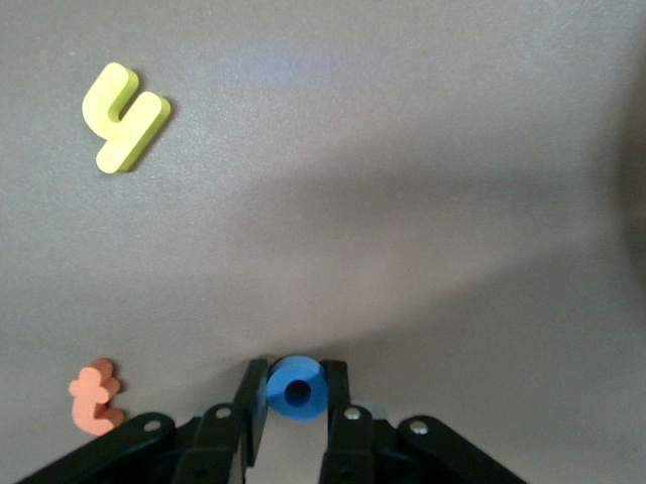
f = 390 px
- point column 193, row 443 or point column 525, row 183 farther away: Point column 525, row 183.
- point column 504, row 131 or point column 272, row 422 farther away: Point column 272, row 422.
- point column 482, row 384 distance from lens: 158 millimeters.
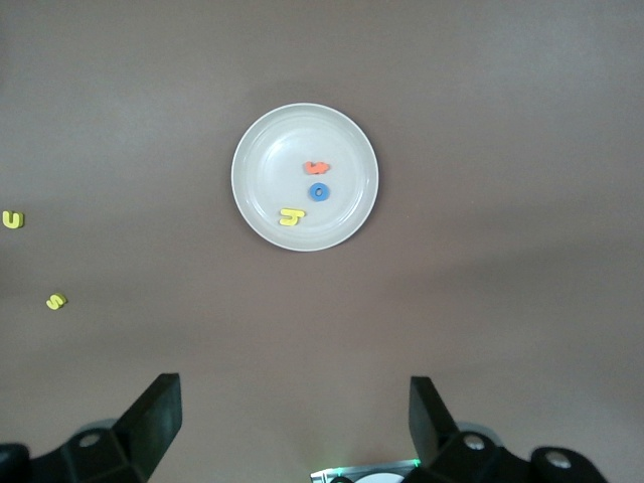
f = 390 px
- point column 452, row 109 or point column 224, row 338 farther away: Point column 224, row 338.
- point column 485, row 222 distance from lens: 558 millimeters.
